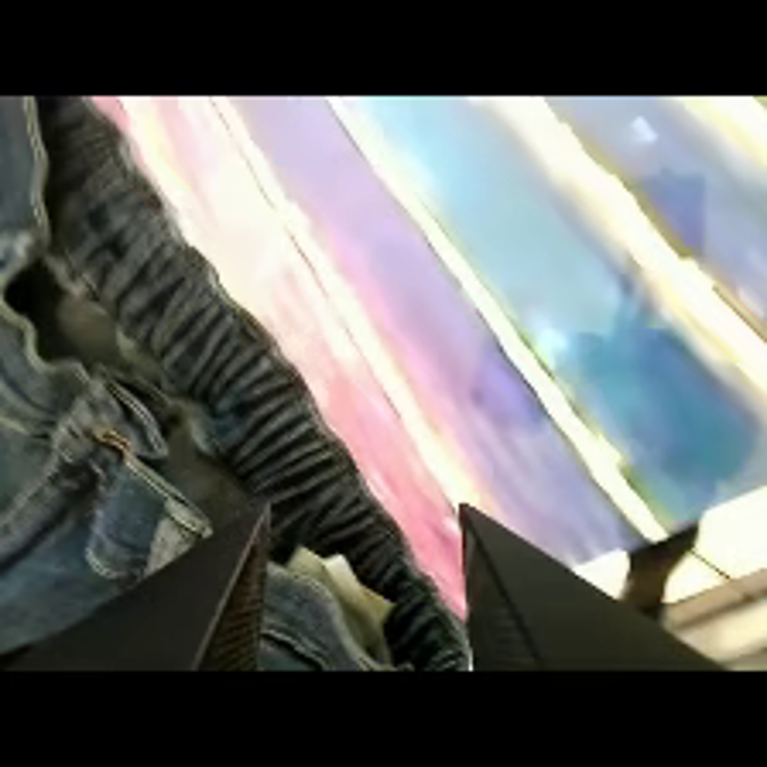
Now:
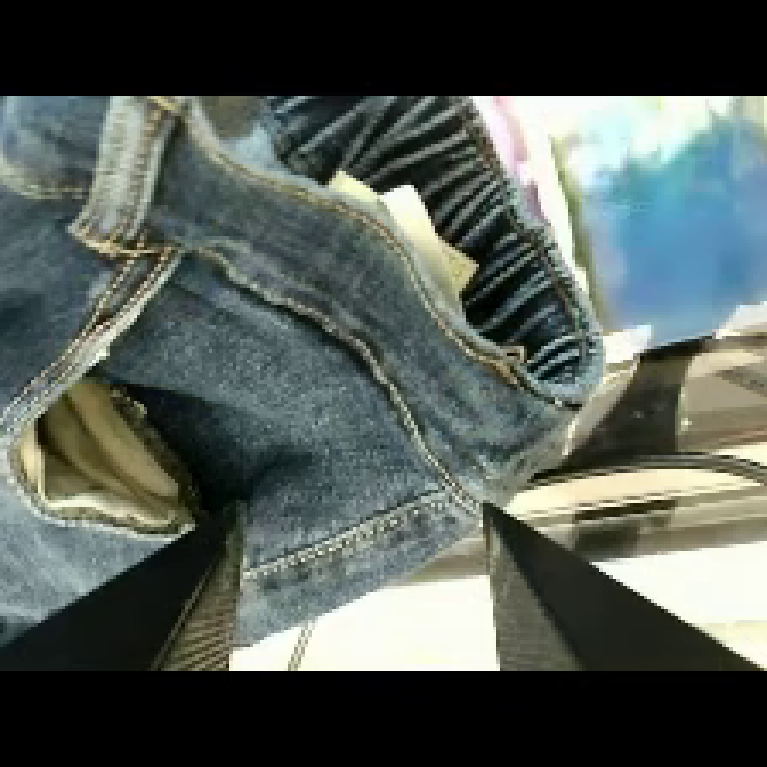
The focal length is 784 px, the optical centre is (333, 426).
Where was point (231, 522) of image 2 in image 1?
on the gripper
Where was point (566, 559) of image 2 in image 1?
on the gripper
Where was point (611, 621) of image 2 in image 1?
on the gripper
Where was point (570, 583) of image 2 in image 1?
on the gripper
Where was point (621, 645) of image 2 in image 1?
on the gripper
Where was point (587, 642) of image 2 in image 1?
on the gripper
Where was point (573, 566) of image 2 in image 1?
on the gripper
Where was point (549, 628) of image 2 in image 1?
on the gripper
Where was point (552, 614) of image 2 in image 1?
on the gripper
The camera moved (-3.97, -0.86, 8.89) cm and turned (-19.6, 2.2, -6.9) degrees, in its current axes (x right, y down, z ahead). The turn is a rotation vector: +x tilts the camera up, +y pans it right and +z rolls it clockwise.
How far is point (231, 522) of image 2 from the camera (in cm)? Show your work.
Same point in image 1: it moves with the camera, so can't triangulate
Estimated depth ≈ 15.3 cm
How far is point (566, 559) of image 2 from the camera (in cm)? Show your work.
Same point in image 1: it moves with the camera, so can't triangulate
Estimated depth ≈ 13.5 cm
